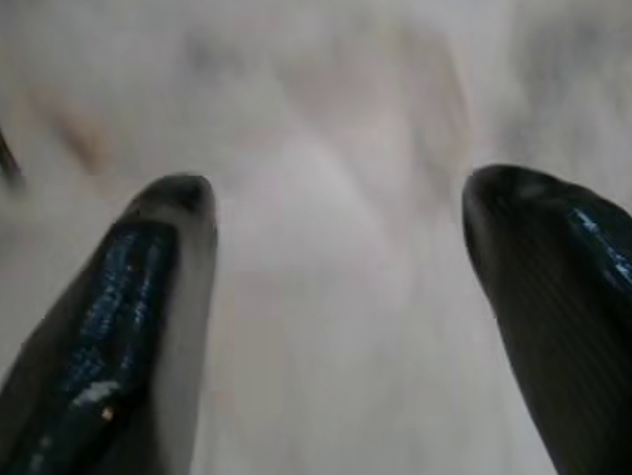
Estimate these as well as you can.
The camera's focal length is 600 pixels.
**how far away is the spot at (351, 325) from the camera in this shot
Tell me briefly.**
It's about 80.4 cm away.

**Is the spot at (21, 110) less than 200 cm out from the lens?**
yes

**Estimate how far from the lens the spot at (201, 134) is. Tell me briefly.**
Roughly 88.3 cm from the viewpoint.

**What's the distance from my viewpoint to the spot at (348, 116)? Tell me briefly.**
That's 89.2 cm.

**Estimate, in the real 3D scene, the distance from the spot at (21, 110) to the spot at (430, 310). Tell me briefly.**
That's roughly 67.7 cm.

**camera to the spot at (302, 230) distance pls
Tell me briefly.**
Depth: 84.1 cm.

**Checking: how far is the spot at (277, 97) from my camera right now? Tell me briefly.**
Close to 90.3 cm.

